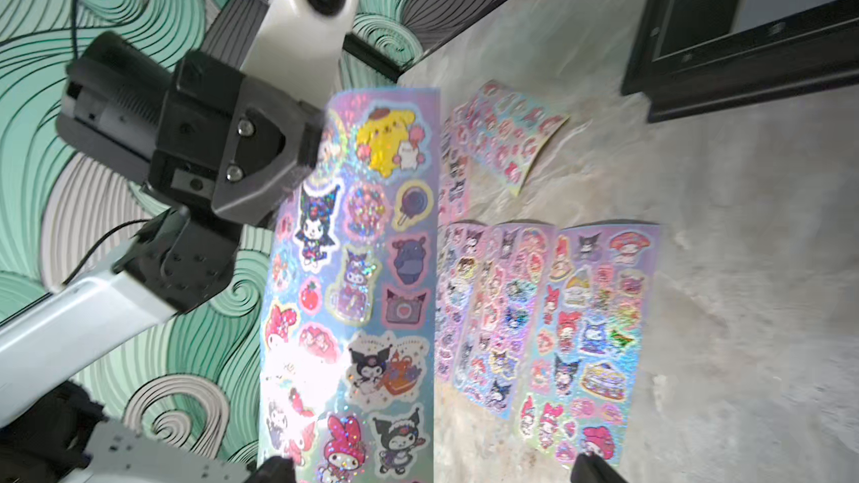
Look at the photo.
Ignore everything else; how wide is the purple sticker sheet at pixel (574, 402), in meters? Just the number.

0.078

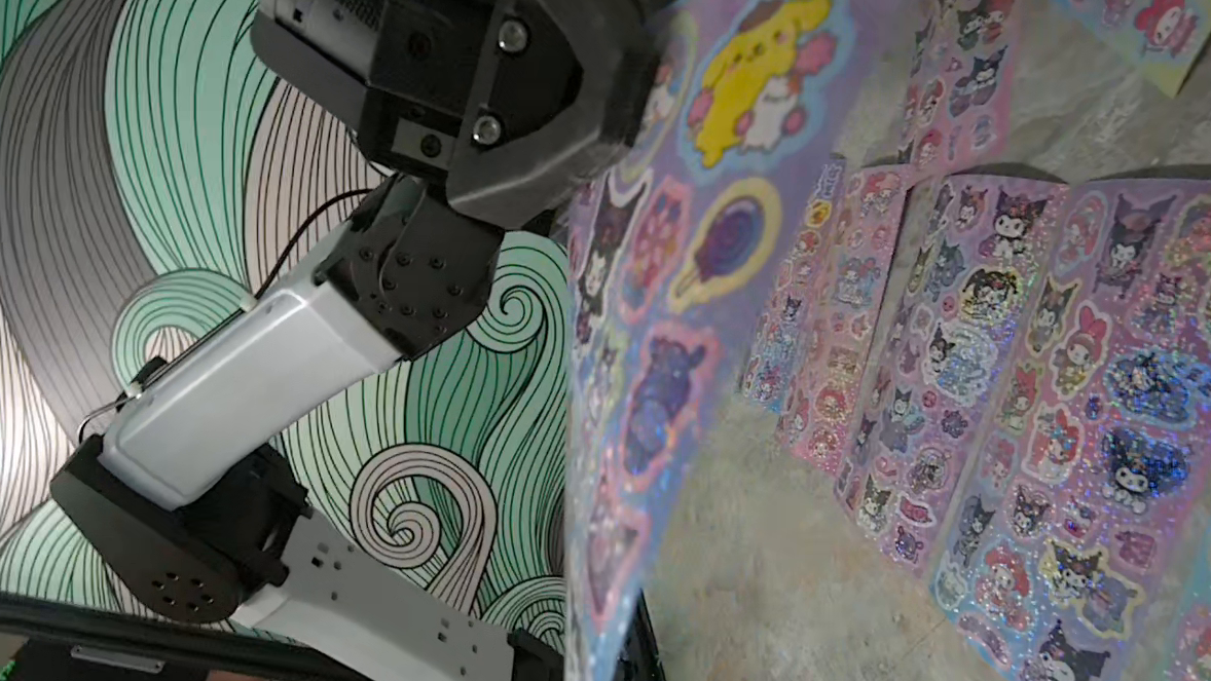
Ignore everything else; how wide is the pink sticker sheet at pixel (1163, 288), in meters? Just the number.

0.074

